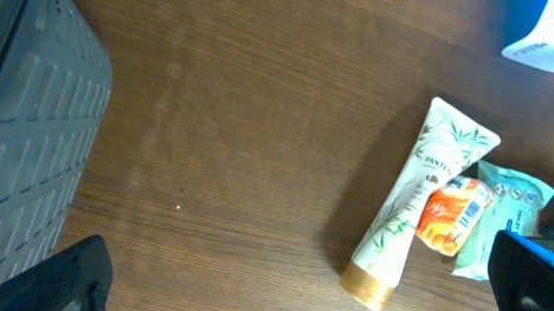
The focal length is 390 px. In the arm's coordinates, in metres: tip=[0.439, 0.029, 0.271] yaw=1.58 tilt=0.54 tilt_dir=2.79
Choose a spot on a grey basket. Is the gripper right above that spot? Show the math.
Grey basket: pixel (2, 173)
Going straight down, the gripper lands at: (241, 166)
Error right in the image ~ -0.106 m
Error up in the image ~ 0.014 m
Image right, in the arm's axes = (cos(yaw), sin(yaw)) = (cos(1.58), sin(1.58)) = (-0.009, 1.000)
Image up, in the arm's axes = (-sin(yaw), cos(yaw)) = (-1.000, -0.009)
Move = error right * image right + error up * image up = -0.106 * (-0.009, 1.000) + 0.014 * (-1.000, -0.009) = (-0.013, -0.106) m
Goal = tip + move = (0.439, 0.029) + (-0.013, -0.106) = (0.426, -0.077) m
Distance to move = sqrt((-0.013)**2 + (-0.106)**2) = 0.107 m
Lined up (within 0.02 m)? 0.107 >= 0.02, so no
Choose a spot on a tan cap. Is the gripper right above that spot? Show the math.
Tan cap: pixel (368, 290)
Going straight down, the gripper lands at: (241, 166)
Error right in the image ~ 0.115 m
Error up in the image ~ -0.112 m
Image right, in the arm's axes = (cos(yaw), sin(yaw)) = (cos(1.58), sin(1.58)) = (-0.009, 1.000)
Image up, in the arm's axes = (-sin(yaw), cos(yaw)) = (-1.000, -0.009)
Move = error right * image right + error up * image up = 0.115 * (-0.009, 1.000) + (-0.112) * (-1.000, -0.009) = (0.111, 0.116) m
Goal = tip + move = (0.439, 0.029) + (0.111, 0.116) = (0.550, 0.145) m
Distance to move = sqrt(0.111**2 + 0.116**2) = 0.161 m
Lined up (within 0.02 m)? 0.161 >= 0.02, so no
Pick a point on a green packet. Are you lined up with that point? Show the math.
Green packet: pixel (523, 194)
Going straight down, the gripper lands at: (241, 166)
Error right in the image ~ 0.277 m
Error up in the image ~ -0.028 m
Image right, in the arm's axes = (cos(yaw), sin(yaw)) = (cos(1.58), sin(1.58)) = (-0.009, 1.000)
Image up, in the arm's axes = (-sin(yaw), cos(yaw)) = (-1.000, -0.009)
Move = error right * image right + error up * image up = 0.277 * (-0.009, 1.000) + (-0.028) * (-1.000, -0.009) = (0.026, 0.277) m
Goal = tip + move = (0.439, 0.029) + (0.026, 0.277) = (0.465, 0.306) m
Distance to move = sqrt(0.026**2 + 0.277**2) = 0.278 m
Lined up (within 0.02 m)? 0.278 >= 0.02, so no
